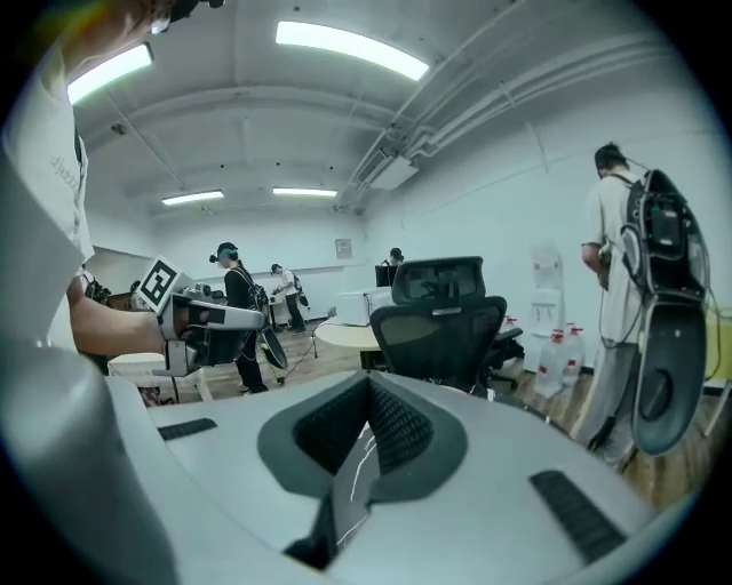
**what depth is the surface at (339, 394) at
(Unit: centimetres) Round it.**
7 cm.

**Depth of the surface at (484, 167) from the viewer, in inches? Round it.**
The depth is 67 in.

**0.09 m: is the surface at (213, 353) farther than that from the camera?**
yes

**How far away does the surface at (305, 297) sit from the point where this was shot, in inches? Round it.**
Depth: 165 in.

